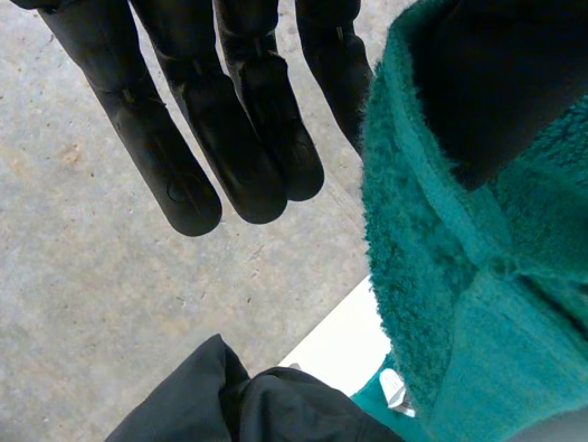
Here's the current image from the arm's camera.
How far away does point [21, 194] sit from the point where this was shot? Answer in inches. 23.1in
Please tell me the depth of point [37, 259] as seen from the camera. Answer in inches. 23.2in
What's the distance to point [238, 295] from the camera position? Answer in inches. 25.2in
